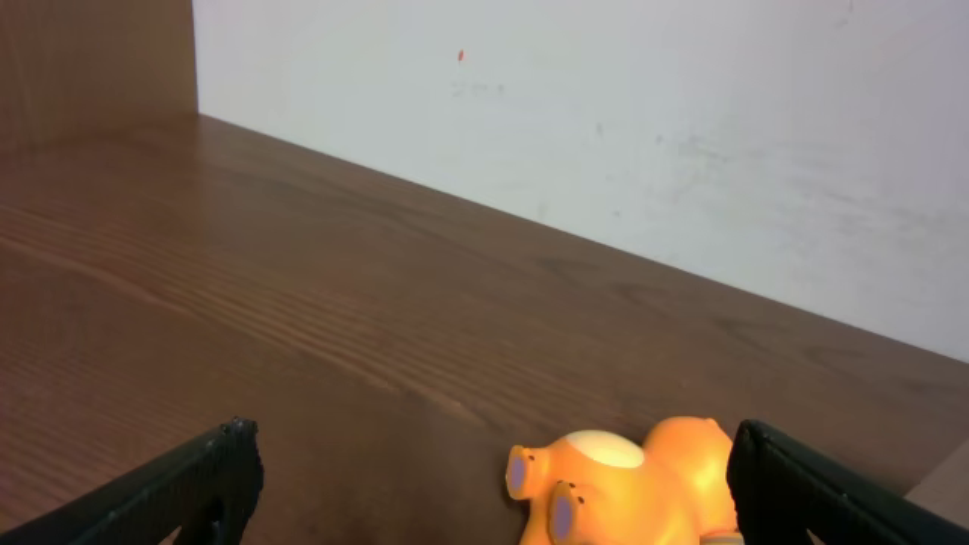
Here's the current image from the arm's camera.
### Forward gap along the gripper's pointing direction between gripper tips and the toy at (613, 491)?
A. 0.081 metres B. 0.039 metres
A

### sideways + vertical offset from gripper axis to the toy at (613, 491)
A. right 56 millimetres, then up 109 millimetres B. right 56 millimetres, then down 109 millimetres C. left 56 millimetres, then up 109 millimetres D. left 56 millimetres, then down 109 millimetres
B

